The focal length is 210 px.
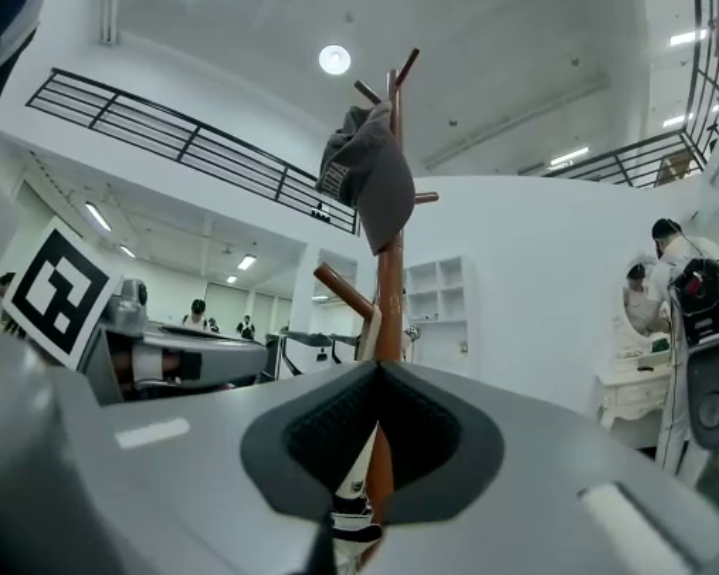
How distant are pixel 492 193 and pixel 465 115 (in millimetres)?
3419

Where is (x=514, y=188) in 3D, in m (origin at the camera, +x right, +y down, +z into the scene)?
(1.569, -0.981, 1.708)

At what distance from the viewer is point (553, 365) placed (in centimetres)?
129.2

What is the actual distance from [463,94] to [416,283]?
4.215 m

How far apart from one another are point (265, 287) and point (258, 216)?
413.4cm

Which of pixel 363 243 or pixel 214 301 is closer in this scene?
pixel 363 243

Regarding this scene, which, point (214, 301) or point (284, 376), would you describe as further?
point (214, 301)

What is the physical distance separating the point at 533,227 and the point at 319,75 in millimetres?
4152

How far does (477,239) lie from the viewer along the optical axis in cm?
195.6

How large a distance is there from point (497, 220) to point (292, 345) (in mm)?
2359

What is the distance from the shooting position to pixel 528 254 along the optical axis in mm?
1564

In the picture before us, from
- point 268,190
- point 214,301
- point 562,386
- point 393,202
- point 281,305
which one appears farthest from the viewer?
point 281,305

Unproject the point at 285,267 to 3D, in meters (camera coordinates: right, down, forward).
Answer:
(-1.611, -0.412, 4.574)

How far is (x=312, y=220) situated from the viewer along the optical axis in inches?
122.02

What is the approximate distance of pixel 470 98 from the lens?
122.44 inches

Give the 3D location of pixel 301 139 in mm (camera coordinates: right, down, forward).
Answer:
(-1142, -2711, 3400)

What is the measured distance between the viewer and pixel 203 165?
2.362 metres

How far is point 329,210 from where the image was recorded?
155.61 inches

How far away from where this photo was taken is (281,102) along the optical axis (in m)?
3.117

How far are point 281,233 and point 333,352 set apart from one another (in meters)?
1.703

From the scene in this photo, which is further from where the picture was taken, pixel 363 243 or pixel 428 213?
pixel 363 243

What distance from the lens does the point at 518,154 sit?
410.4cm

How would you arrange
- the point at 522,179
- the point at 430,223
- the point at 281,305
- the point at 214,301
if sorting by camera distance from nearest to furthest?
the point at 522,179, the point at 430,223, the point at 214,301, the point at 281,305
